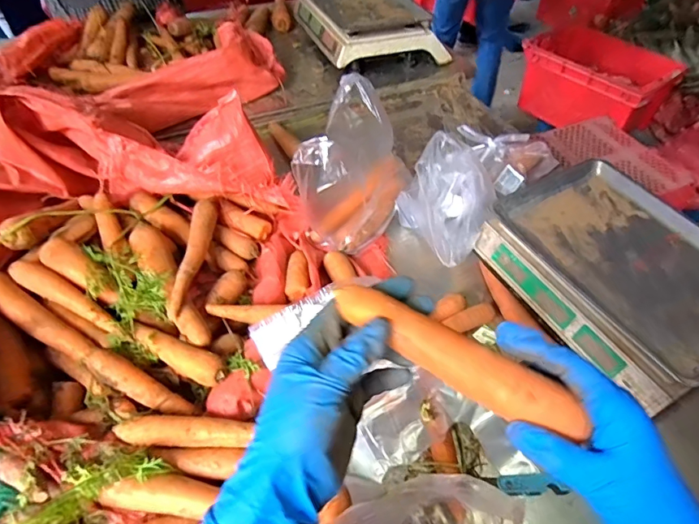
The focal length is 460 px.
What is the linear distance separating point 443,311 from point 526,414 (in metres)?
0.376

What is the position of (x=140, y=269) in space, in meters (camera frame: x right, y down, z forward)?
(-0.283, 0.011, 0.632)

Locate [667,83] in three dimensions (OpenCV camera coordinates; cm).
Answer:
(131.8, -74.0, 183.2)

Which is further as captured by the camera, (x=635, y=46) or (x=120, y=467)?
(x=635, y=46)

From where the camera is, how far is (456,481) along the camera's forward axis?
41.2cm

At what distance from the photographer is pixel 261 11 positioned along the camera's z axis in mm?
1249

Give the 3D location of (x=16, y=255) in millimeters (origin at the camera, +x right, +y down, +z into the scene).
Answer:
(-455, -9, 649)

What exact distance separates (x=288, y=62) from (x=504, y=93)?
1.832m

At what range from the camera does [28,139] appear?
69.8 centimetres

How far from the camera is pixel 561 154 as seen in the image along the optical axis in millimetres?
1310

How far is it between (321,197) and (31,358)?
1.431 feet

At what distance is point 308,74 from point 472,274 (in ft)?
2.231

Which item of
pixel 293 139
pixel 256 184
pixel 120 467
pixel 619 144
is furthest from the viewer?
pixel 619 144

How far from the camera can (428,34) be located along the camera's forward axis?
1.060 m

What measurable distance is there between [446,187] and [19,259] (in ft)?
2.070

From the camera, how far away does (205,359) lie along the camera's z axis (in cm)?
54.9

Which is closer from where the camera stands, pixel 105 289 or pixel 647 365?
pixel 647 365

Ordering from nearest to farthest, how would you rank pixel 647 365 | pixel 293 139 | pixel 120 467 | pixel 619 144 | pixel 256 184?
pixel 120 467 → pixel 647 365 → pixel 256 184 → pixel 293 139 → pixel 619 144

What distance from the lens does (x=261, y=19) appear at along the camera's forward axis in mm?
1248

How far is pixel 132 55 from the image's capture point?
1.107 m

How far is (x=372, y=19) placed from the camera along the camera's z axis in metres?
1.050

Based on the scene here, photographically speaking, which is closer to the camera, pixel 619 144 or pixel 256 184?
pixel 256 184

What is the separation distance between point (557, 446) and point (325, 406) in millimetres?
138
